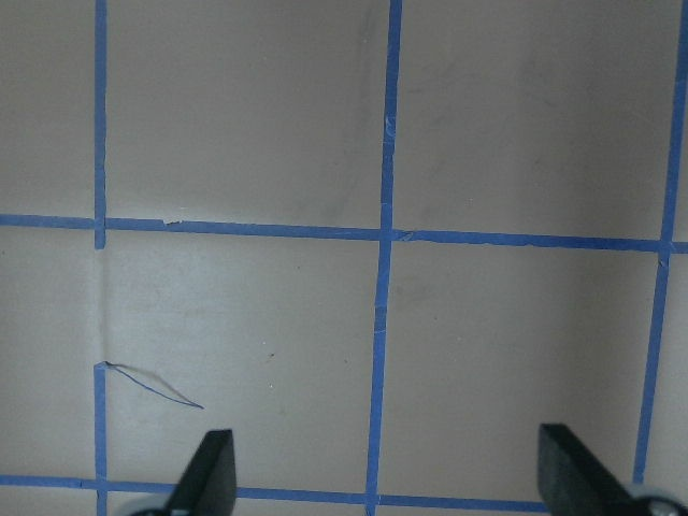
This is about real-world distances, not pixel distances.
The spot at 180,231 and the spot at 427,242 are 8.4in apart.
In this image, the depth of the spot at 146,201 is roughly 16.9in.
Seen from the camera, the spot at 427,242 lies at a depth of 16.9in.
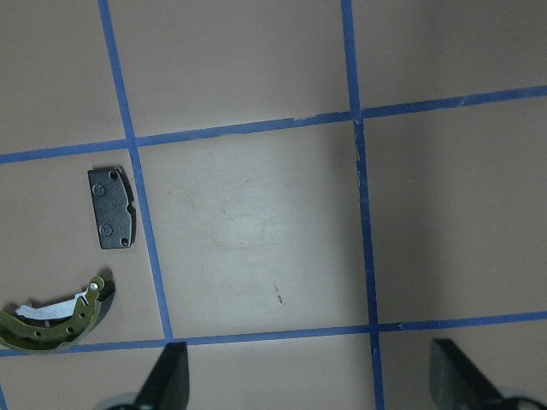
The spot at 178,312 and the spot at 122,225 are 4.7in apart.
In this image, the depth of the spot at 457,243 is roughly 16.7in.
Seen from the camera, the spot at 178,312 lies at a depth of 18.4in.
